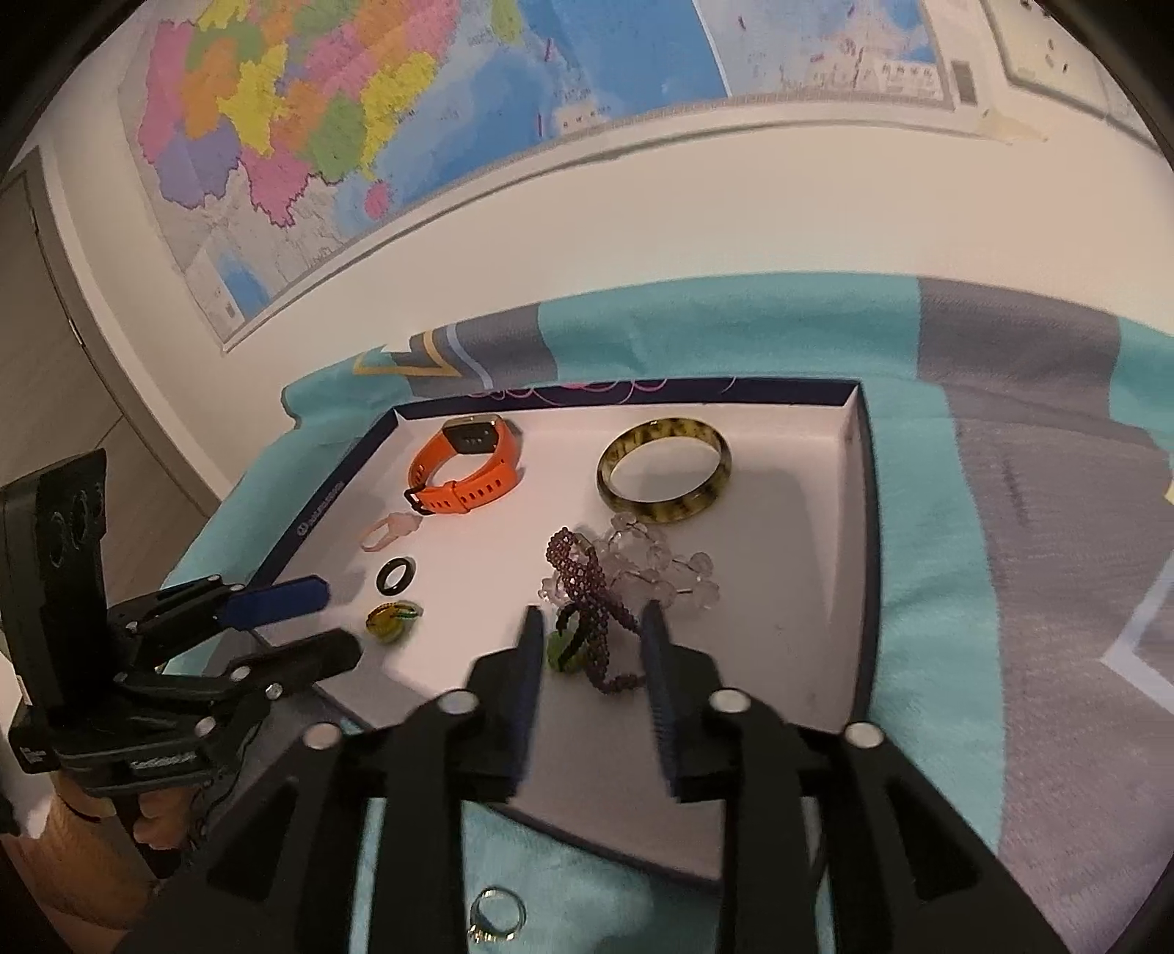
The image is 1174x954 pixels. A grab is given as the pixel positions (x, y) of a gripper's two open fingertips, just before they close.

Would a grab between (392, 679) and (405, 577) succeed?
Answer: Yes

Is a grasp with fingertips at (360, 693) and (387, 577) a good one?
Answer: No

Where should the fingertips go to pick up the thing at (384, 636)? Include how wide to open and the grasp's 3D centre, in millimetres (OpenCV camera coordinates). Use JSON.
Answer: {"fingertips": [[390, 688], [404, 571]], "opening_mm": 65, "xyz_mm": [-89, 54, 190]}

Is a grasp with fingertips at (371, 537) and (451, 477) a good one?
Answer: Yes

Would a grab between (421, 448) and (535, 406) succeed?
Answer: No

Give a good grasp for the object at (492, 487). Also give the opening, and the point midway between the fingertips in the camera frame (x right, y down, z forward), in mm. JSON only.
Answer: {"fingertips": [[406, 486], [533, 441]], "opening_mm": 86, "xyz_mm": [-72, -25, 253]}

